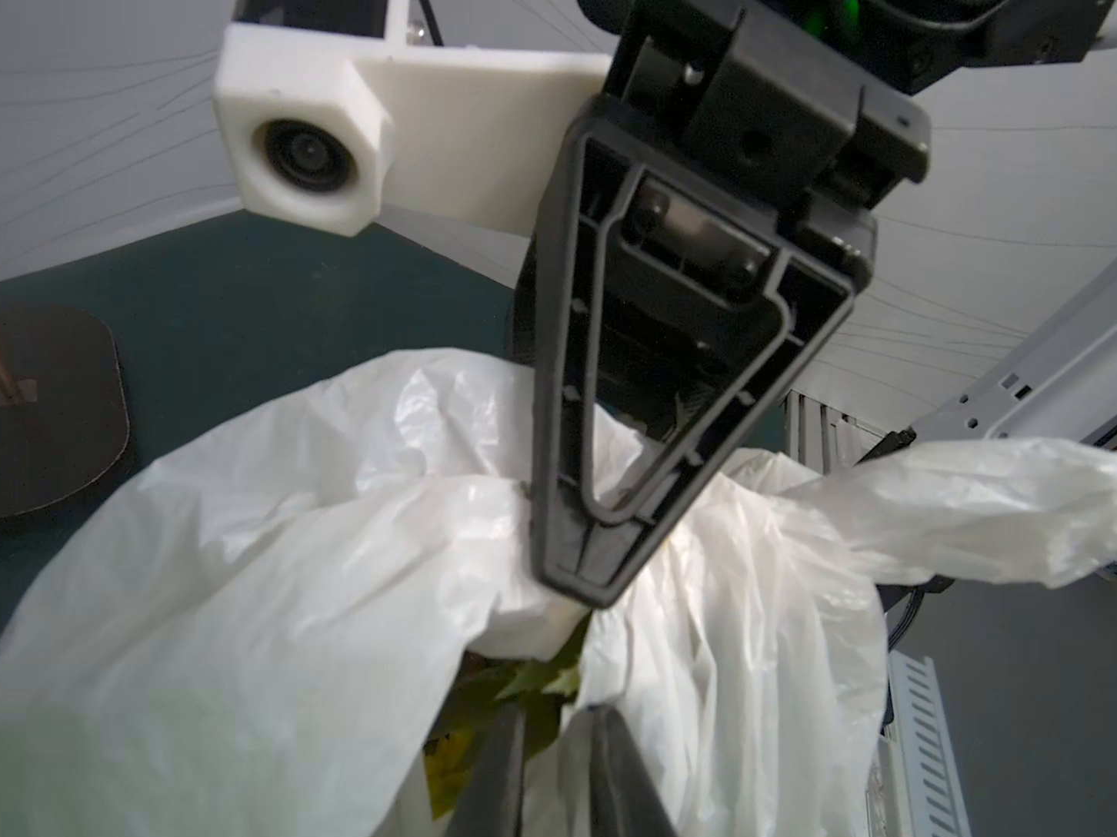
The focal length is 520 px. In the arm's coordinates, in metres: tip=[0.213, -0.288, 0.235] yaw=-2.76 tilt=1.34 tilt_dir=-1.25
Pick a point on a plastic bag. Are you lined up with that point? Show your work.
Plastic bag: at (175, 770)
Where the gripper would land if lowered straight down: (559, 738)
Offset right in the picture: about -0.059 m
Offset up in the picture: about -0.011 m
Picture right, in the arm's axes = (cos(yaw), sin(yaw)) = (cos(-2.76), sin(-2.76)) = (-0.928, -0.372)
Picture up, in the arm's axes = (-sin(yaw), cos(yaw)) = (0.372, -0.928)
Move = offset right * picture right + offset up * picture up = -0.059 * (-0.928, -0.372) + (-0.011) * (0.372, -0.928) = (0.051, 0.032) m
New position = tip + move = (0.213, -0.288) + (0.051, 0.032) = (0.264, -0.256) m
Length of the move = sqrt(0.051^2 + 0.032^2) = 0.060 m
Lined up (within 0.02 m)? 0.060 >= 0.02, so no
